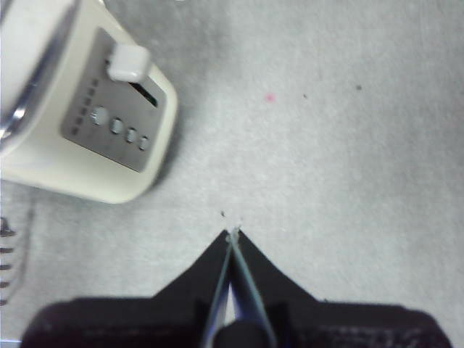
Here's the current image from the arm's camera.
does the tool need to go right to center on the button at pixel (129,63)
(yes/no)
Answer:
no
How far past the fingertips, in the pointing direction, is the button at pixel (129,63), in millimeters? Tell me briefly.
Answer:
124mm from the fingertips.
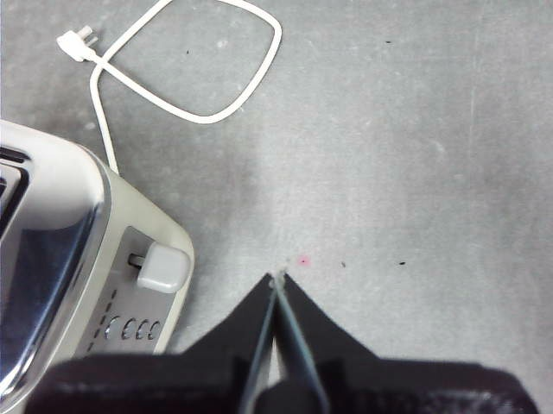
does the tool need to go right to center on the toaster at pixel (69,277)
(yes/no)
Answer:
no
How far past the fingertips, in the pointing direction, is the toaster at pixel (69,277), in millimeters? Tell me briefly.
Answer:
51mm from the fingertips.
